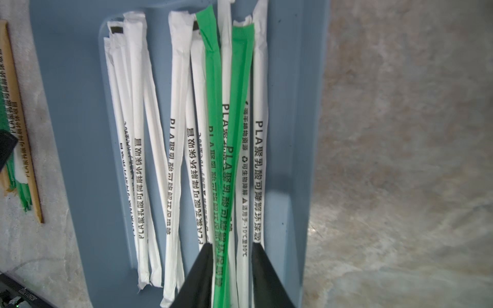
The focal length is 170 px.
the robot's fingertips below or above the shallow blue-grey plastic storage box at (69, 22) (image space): below
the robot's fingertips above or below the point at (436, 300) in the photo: above
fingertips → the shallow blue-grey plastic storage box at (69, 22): 7.7 inches
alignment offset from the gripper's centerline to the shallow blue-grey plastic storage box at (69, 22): 5.1 inches to the left, 4.4 inches up
